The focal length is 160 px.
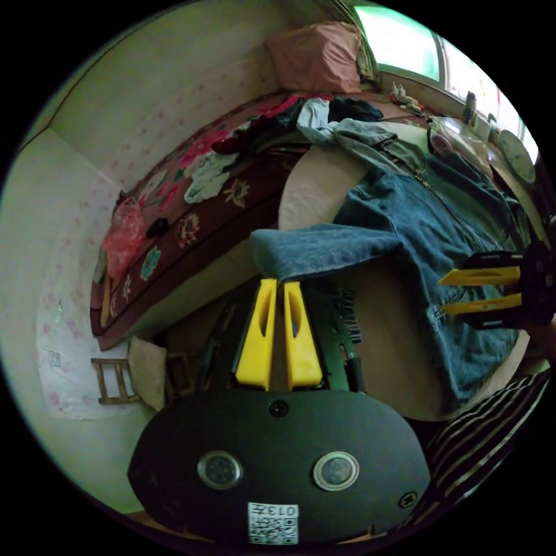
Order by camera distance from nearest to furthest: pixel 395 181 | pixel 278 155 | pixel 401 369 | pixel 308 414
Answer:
pixel 308 414 → pixel 401 369 → pixel 395 181 → pixel 278 155

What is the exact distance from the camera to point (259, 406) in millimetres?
46

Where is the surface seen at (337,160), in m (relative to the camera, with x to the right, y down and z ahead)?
(0.174, -0.368, 0.390)

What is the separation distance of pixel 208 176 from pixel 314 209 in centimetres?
62.6

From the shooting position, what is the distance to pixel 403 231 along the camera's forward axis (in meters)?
0.242

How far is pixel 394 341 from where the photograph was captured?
22.8 cm

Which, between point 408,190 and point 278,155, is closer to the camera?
point 408,190

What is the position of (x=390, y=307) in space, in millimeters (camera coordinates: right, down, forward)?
(193, 44, 246)

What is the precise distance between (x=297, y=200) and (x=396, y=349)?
39.8 centimetres

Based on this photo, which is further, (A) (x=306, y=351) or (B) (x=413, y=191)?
(B) (x=413, y=191)

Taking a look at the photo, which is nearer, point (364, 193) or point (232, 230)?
point (364, 193)

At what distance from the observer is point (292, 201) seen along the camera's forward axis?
39.4cm

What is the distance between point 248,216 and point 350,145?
0.408m

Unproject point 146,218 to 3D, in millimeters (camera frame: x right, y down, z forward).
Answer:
(-935, -451, 849)

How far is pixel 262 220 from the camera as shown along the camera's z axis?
59.1 centimetres

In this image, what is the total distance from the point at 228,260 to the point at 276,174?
1.423ft

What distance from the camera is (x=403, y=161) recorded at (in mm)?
299

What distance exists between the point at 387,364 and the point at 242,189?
0.686m

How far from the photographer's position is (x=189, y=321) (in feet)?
4.136

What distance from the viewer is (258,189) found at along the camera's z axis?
534 mm

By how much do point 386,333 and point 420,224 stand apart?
0.228 metres

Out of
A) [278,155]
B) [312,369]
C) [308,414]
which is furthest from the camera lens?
[278,155]

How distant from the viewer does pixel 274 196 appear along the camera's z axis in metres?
0.524
